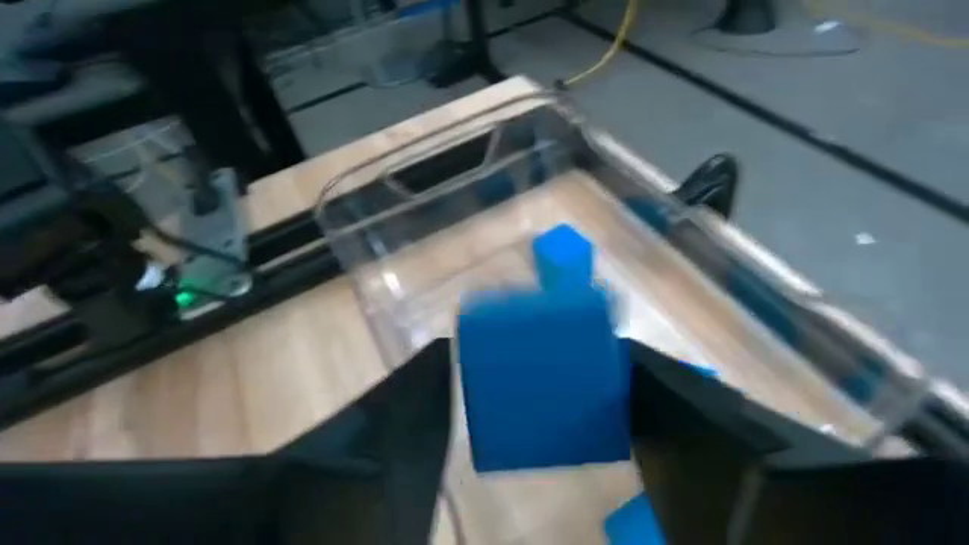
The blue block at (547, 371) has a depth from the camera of 9 cm.
